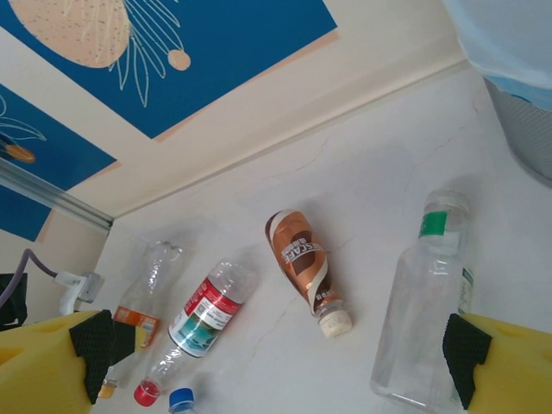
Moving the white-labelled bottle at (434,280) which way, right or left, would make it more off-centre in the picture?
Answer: right
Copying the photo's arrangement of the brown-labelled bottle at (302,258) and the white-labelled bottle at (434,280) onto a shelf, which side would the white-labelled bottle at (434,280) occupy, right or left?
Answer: right
